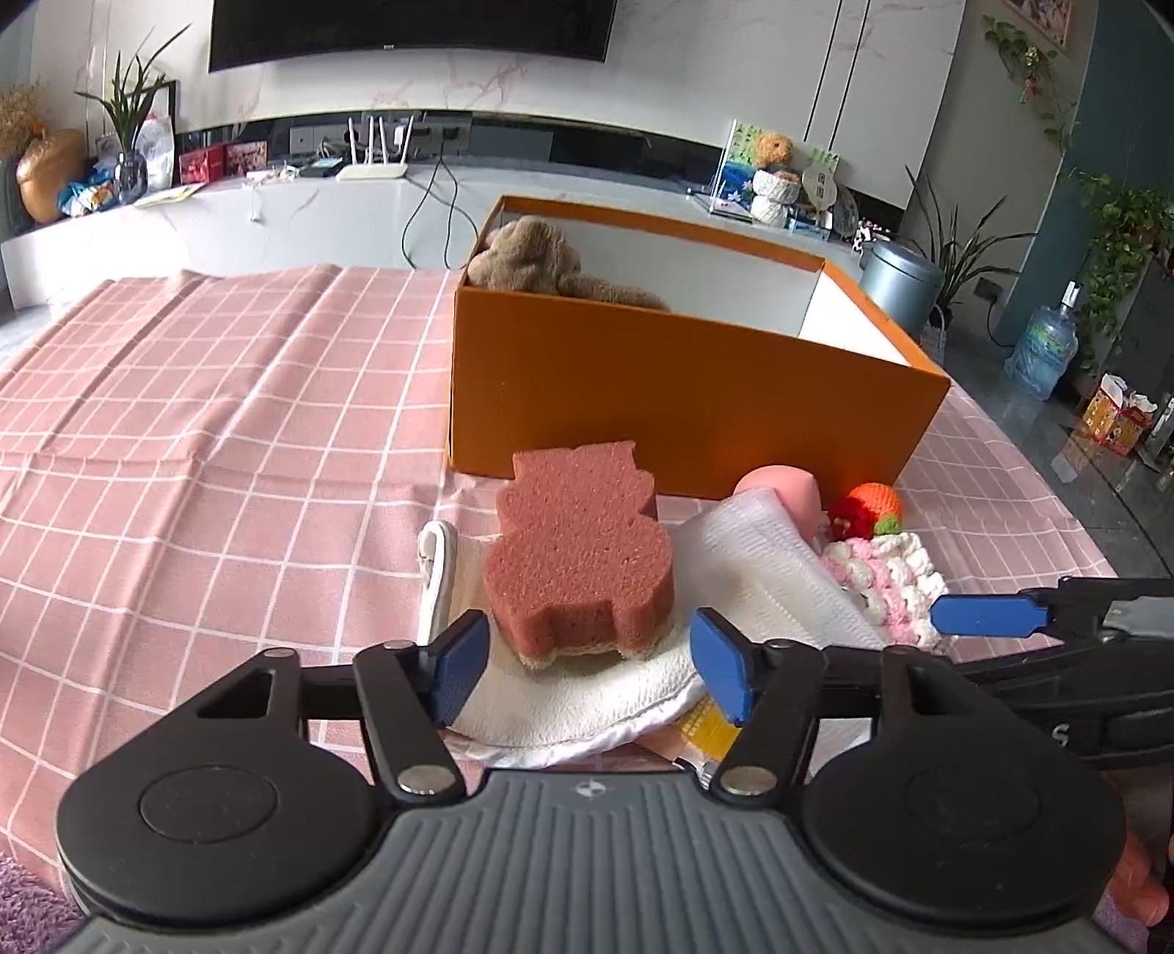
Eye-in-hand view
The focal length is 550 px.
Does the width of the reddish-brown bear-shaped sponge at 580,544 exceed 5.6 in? nope
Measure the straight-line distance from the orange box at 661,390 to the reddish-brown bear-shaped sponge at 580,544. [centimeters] about 10.4 cm
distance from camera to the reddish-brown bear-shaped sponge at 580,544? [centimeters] about 21.9 cm
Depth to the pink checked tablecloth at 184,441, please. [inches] about 11.2 in
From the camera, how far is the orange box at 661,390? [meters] about 0.279 m
